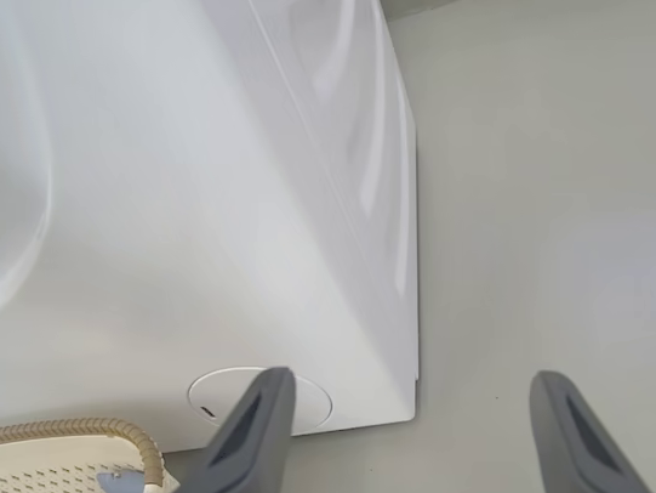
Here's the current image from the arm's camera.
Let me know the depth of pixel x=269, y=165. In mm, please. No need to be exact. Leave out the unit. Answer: 291
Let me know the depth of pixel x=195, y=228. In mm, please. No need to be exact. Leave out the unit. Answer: 324
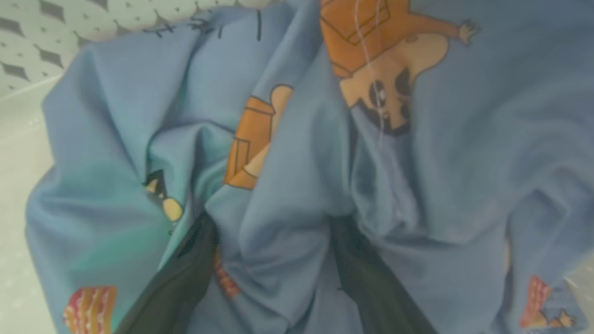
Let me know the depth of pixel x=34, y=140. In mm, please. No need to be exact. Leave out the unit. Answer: 99
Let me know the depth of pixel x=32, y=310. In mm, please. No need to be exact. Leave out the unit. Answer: 109
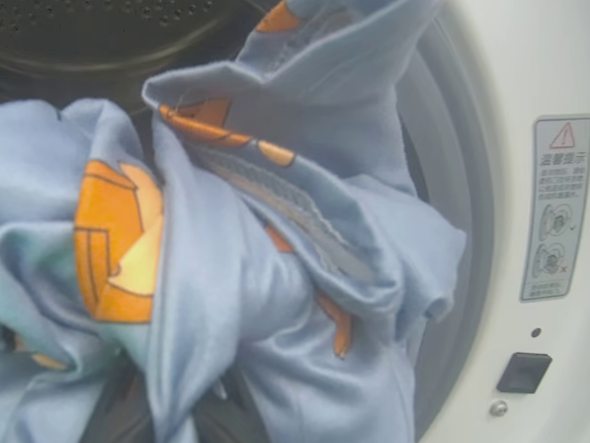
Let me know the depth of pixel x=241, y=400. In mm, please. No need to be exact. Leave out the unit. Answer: 77
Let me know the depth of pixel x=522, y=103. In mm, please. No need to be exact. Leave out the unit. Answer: 203
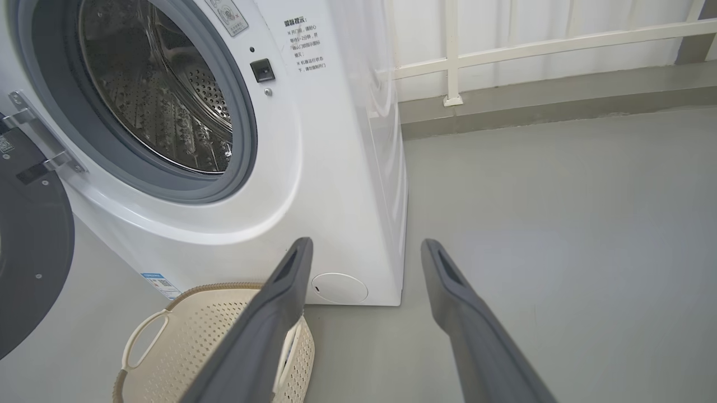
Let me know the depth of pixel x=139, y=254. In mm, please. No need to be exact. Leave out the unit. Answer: 552
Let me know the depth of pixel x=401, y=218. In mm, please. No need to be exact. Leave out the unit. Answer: 599
